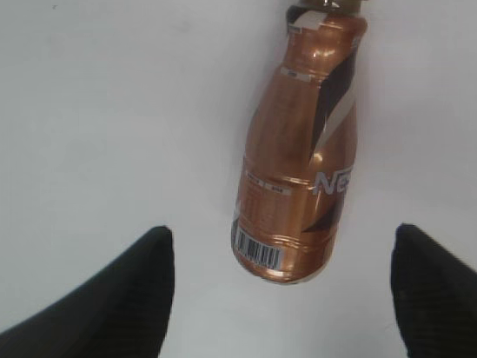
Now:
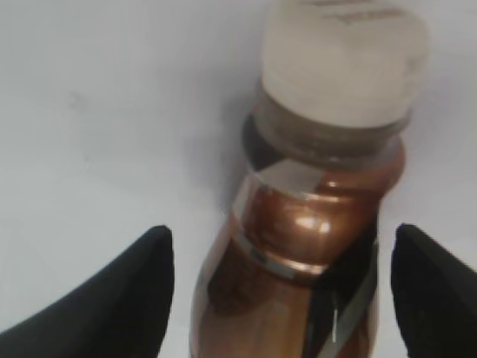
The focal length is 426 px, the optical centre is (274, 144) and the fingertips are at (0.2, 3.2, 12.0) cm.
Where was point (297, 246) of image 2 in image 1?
[313, 62]
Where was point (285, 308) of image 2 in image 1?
[305, 100]
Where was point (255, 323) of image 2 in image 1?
[287, 113]
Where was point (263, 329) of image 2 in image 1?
[292, 115]
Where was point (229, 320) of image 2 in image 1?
[273, 115]
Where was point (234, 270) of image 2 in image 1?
[277, 87]
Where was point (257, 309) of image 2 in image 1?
[290, 104]
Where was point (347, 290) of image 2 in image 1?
[339, 91]
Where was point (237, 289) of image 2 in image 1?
[278, 97]
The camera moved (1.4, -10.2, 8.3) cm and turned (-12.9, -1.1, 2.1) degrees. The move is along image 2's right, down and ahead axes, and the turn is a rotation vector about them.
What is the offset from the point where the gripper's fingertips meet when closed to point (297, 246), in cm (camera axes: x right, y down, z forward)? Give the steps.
Same point in image 1: (313, 62)
Lens distortion: small
Without the rotation = (313, 62) rotated by (12.9, 1.1, -2.1) degrees = (319, -46)
Parallax in y = -46 - 246 = -292 px
Pixels from centre = -46 - 144 = -190 px
Depth = (focal length × move down - pixels from centre × move ahead) / parallax = (426 × (-10.2) - (-190) × 8.3) / (-292) = (-4345.2 - (-1577)) / (-292) = -2768.2 / (-292) = 9.5 cm
Right of the camera = (x - centre x) × depth / focal length = (297 - 274) × 9.5 / 426 = 0.5 cm
Down from the camera = (y - centre y) × depth / focal length = (246 - 144) × 9.5 / 426 = 2.3 cm
From the fingertips = (right, down, depth) - fingertips = (0.5, 2.3, 9.5) - (0.2, 3.2, 12.0) = (0.3, -0.9, -2.5) cm
Would closing now pinch that exact spot? maybe
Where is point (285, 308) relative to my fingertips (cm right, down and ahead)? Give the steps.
Same point in image 1: (305, 100)
Lens distortion: small
Without the rotation = (305, 100) rotated by (12.9, 1.1, -2.1) degrees = (312, -2)
Parallax in y = -2 - 308 = -310 px
Pixels from centre = -2 - 144 = -146 px
Depth = (focal length × move down - pixels from centre × move ahead) / parallax = (426 × (-10.2) - (-146) × 8.3) / (-310) = (-4345.2 - (-1211.8)) / (-310) = -3133.4 / (-310) = 10.1 cm
Right of the camera = (x - centre x) × depth / focal length = (285 - 274) × 10.1 / 426 = 0.3 cm
Down from the camera = (y - centre y) × depth / focal length = (308 - 144) × 10.1 / 426 = 3.9 cm
From the fingertips = (right, down, depth) - fingertips = (0.3, 3.9, 10.1) - (0.2, 3.2, 12.0) = (0.1, 0.7, -1.9) cm
Would closing now pinch that exact spot? yes
